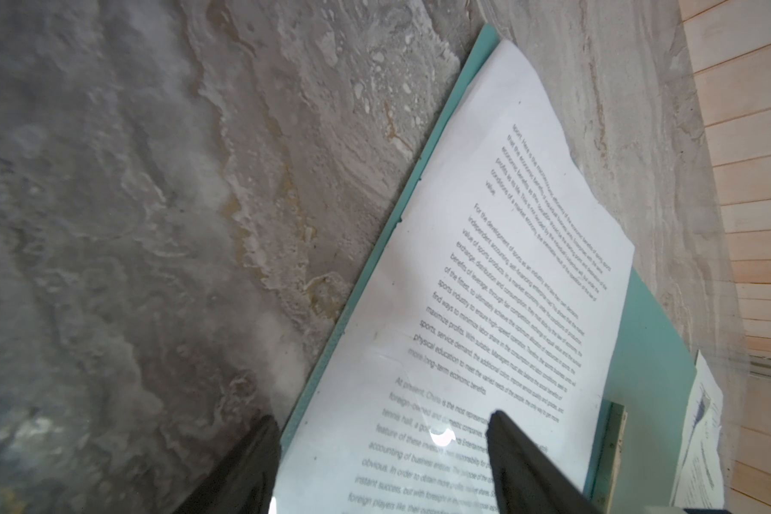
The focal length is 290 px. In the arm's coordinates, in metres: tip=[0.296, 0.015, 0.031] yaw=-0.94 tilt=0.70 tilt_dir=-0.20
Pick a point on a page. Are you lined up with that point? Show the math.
Page: at (484, 324)
Going straight down, the gripper lands at: (351, 403)
Offset right in the picture ≈ 0.077 m
Offset up in the picture ≈ 0.021 m
Picture right, in the arm's axes = (cos(yaw), sin(yaw)) = (cos(-0.94), sin(-0.94)) = (0.590, -0.808)
Picture up, in the arm's axes = (-sin(yaw), cos(yaw)) = (0.808, 0.590)
Move = offset right × picture right + offset up × picture up = 0.077 × (0.590, -0.808) + 0.021 × (0.808, 0.590) = (0.062, -0.050) m
Target = tip + move = (0.296, 0.015) + (0.062, -0.050) = (0.358, -0.035) m
Distance to move = √(0.062² + (-0.050)²) = 0.080 m
Lined up (within 0.02 m)? 0.080 ≥ 0.02, so no
